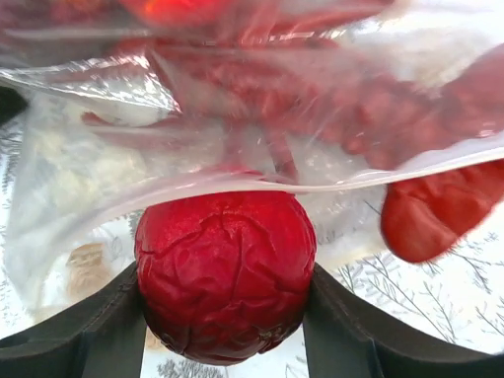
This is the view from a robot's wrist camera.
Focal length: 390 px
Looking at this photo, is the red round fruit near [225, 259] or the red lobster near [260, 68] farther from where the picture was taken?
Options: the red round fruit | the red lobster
the red lobster

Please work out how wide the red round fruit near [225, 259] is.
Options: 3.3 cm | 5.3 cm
5.3 cm

